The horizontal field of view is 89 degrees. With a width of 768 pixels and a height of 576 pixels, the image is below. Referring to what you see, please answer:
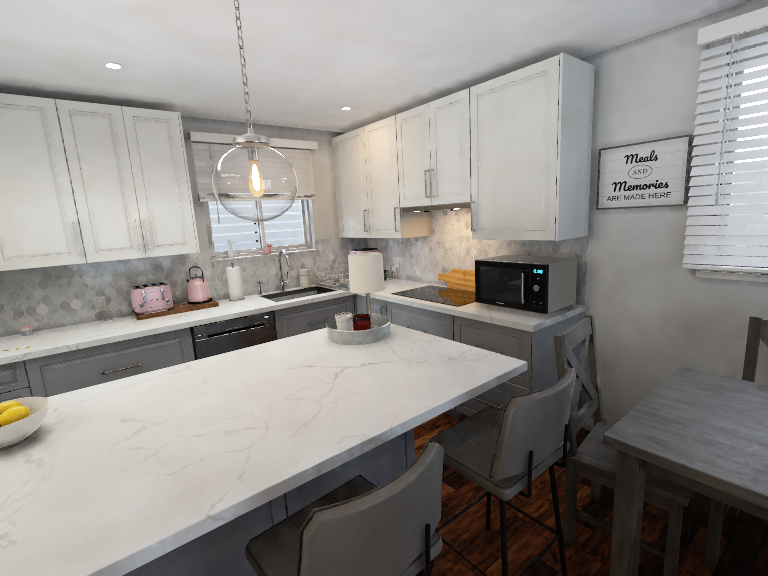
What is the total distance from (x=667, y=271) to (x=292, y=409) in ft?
7.338

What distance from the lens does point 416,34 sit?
2001mm

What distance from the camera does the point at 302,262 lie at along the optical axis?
13.287ft

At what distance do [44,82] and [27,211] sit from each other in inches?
31.16

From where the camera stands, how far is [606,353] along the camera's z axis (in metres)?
2.614

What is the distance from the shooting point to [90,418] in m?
1.409

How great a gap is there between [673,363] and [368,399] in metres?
1.993

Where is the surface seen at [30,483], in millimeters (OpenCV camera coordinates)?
(-964, 533, 1058)

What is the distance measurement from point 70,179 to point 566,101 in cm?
322.0

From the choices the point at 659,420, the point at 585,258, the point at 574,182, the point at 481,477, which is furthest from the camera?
the point at 585,258

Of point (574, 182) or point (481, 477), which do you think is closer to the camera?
point (481, 477)

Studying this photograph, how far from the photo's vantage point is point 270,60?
7.291 feet

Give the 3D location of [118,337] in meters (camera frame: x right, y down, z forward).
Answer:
(-1.759, 0.328, 2.570)

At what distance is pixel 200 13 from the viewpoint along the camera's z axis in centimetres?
169.2

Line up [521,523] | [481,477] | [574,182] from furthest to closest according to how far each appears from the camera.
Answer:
[574,182] → [521,523] → [481,477]

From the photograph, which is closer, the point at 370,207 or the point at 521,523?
the point at 521,523

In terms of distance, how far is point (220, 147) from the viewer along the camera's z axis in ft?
11.142

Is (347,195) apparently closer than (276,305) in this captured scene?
No

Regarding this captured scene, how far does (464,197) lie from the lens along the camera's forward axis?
9.349 feet

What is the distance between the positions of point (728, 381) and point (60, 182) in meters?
3.894

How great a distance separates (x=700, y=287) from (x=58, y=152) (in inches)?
155.56

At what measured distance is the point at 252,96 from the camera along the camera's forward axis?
283.4cm

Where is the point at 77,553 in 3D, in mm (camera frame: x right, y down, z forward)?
(-646, 560, 818)
